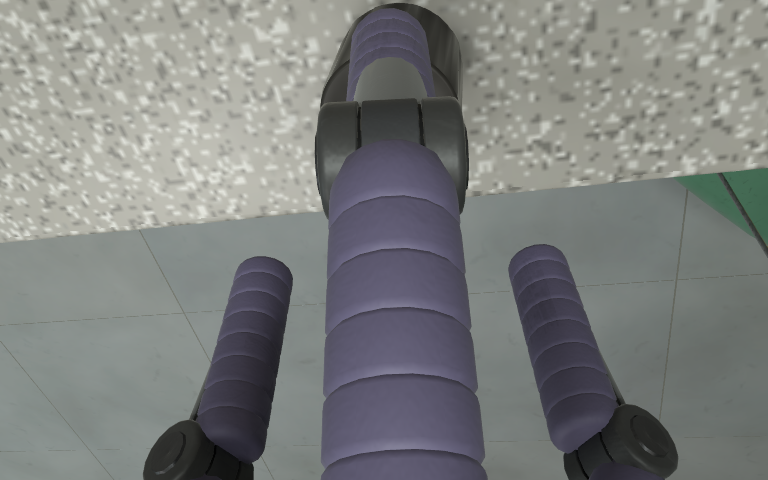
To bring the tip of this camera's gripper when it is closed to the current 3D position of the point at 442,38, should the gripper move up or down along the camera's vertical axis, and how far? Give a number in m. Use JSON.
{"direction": "up", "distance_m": 0.055}

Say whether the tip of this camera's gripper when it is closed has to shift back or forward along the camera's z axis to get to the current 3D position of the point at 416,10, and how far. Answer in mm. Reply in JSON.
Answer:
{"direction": "forward", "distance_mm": 46}

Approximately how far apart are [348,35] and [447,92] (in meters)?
0.038

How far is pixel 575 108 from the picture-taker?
19.8cm

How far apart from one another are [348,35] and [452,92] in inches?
1.53

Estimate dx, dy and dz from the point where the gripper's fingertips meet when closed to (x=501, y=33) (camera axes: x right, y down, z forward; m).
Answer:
(0.032, -0.060, 0.053)

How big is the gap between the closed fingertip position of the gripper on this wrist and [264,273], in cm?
3.4

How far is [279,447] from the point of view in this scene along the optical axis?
1.988m

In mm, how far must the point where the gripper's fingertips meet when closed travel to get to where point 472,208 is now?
1218

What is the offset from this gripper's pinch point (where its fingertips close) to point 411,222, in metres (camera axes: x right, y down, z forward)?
(0.000, -0.001, -0.074)

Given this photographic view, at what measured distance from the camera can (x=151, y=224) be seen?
0.247 m

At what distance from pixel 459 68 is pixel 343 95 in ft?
0.128

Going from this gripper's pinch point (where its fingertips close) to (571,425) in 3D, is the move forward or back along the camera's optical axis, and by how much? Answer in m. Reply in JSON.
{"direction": "back", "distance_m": 0.019}

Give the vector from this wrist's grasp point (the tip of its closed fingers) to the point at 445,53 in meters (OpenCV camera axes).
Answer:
(0.014, -0.049, 0.037)

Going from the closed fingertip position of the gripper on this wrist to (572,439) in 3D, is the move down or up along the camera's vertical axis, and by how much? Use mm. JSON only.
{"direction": "down", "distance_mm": 38}

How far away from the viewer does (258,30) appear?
19.3 cm

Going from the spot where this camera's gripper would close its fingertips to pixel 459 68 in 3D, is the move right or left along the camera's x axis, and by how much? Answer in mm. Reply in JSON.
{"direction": "right", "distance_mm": 19}

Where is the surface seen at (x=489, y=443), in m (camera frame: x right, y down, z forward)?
(0.312, 0.601, 1.857)

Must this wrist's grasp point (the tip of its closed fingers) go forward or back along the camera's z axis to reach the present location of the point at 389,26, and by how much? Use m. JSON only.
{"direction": "back", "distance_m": 0.029}

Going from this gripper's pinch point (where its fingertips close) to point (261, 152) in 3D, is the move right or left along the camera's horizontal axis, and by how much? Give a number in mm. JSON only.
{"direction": "left", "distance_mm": 46}
